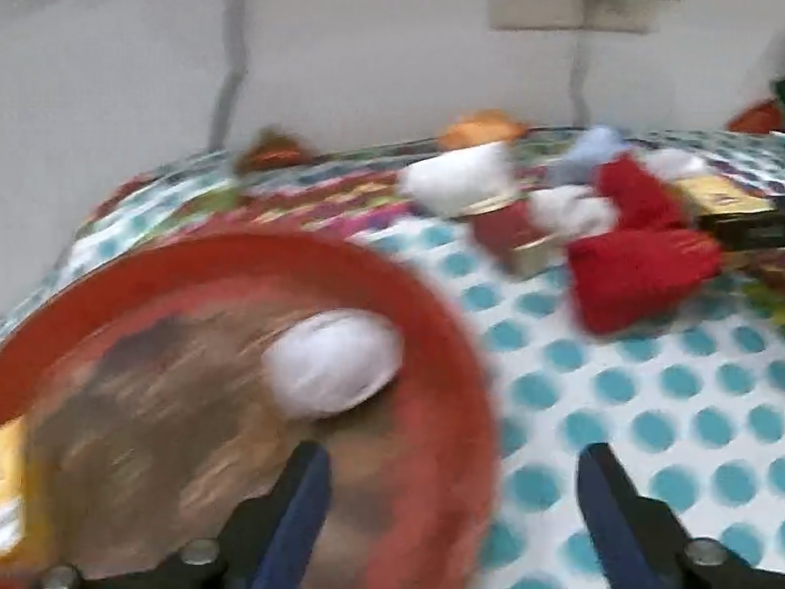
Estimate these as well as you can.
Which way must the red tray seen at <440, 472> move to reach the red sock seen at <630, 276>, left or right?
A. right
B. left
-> A
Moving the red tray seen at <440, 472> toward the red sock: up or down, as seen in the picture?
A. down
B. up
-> B
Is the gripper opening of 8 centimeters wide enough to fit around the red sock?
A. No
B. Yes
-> B
